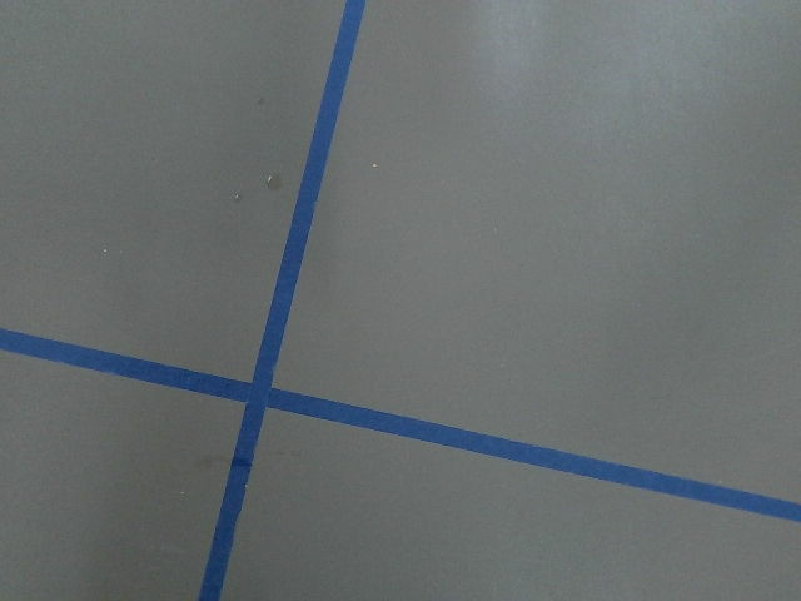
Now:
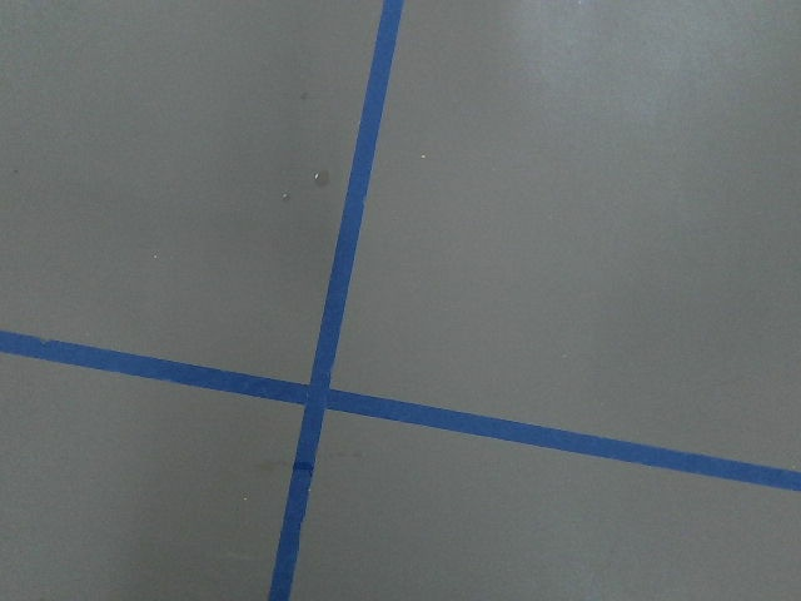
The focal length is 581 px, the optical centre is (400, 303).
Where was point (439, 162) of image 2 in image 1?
[390, 171]
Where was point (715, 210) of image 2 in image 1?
[655, 231]
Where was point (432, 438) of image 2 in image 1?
[370, 440]
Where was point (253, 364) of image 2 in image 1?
[196, 361]
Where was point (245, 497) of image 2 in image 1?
[182, 491]
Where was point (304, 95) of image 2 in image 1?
[261, 99]
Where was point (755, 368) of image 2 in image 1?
[687, 385]
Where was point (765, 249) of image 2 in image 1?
[702, 271]
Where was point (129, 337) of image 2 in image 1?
[74, 328]
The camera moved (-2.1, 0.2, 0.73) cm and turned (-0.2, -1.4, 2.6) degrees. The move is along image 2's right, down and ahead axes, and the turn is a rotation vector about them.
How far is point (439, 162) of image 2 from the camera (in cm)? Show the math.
In image 1: (390, 171)
Lens distortion: small
With the camera's turn undone = (390, 171) rotated by (0.2, 1.4, -2.6) degrees = (398, 169)
Shift in x = 398 − 439 = -41 px
Pixels from centre = 398 − 400 = -2 px
Depth = (focal length × move right − pixels from centre × move ahead) ÷ shift = (581 × (-2.1) − (-2) × 0.73) ÷ (-41) = (-1220.1 − (-1.46)) ÷ (-41) = -1218.64 ÷ (-41) = 29.7 cm
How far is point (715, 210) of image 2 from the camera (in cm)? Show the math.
In image 1: (655, 231)
Lens distortion: small
With the camera's turn undone = (655, 231) rotated by (0.2, 1.4, -2.6) degrees = (669, 216)
Shift in x = 669 − 715 = -46 px
Pixels from centre = 669 − 400 = 269 px
Depth = (focal length × move right − pixels from centre × move ahead) ÷ shift = (581 × (-2.1) − 269 × 0.73) ÷ (-46) = (-1220.1 − 196.37) ÷ (-46) = -1416.47 ÷ (-46) = 30.8 cm
